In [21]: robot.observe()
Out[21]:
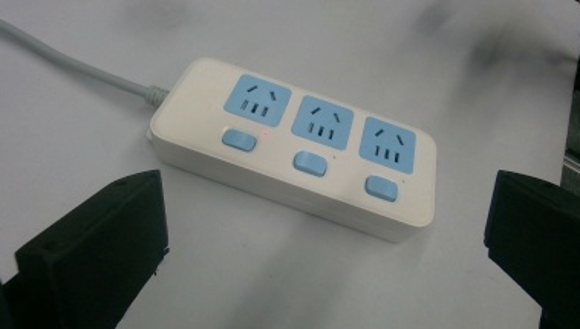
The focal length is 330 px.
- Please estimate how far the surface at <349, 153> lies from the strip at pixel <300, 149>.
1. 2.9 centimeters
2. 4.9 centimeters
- 1
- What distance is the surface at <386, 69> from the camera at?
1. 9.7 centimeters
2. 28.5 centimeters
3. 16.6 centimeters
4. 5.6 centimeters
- 2
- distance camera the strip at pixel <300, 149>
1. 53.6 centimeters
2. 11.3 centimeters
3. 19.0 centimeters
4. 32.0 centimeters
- 3
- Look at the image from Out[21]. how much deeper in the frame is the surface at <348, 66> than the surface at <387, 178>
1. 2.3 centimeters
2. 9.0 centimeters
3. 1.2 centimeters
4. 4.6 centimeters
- 2
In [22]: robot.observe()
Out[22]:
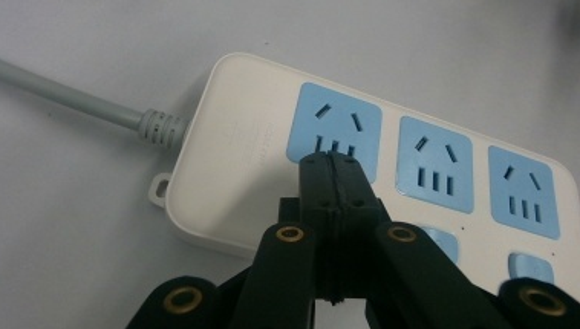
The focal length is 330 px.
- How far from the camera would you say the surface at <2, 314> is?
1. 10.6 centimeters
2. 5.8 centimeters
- 1
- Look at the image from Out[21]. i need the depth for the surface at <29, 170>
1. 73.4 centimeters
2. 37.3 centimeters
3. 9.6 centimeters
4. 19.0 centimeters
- 4
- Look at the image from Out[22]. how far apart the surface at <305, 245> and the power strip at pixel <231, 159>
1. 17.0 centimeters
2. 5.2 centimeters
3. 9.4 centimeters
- 2
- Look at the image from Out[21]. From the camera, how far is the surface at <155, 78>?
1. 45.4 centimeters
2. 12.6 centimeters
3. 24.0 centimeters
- 3
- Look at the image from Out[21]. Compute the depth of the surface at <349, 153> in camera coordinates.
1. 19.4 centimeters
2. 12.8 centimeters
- 1
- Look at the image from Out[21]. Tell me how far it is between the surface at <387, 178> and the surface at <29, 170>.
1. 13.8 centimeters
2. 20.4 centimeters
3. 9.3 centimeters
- 2
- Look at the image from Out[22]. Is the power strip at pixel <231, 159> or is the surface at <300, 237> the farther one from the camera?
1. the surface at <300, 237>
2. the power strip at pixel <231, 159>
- 2
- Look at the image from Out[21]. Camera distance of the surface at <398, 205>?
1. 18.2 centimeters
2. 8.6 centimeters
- 1
